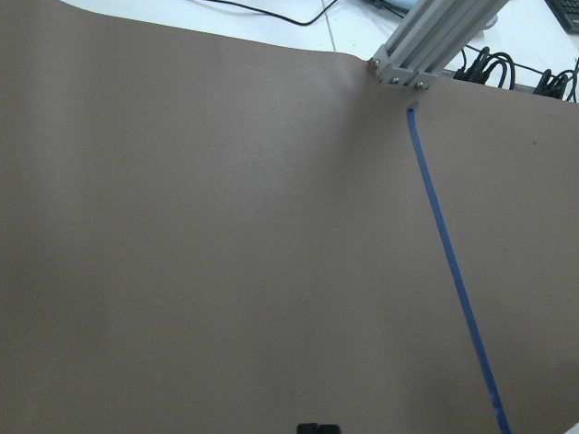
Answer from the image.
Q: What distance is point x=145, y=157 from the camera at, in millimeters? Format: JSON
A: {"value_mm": 318}
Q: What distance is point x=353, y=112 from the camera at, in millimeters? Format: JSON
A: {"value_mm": 421}
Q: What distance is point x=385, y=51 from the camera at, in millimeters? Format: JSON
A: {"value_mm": 433}
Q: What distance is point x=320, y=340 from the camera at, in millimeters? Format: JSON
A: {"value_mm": 310}
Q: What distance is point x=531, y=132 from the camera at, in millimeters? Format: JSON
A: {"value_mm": 525}
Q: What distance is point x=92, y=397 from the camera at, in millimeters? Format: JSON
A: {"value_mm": 243}
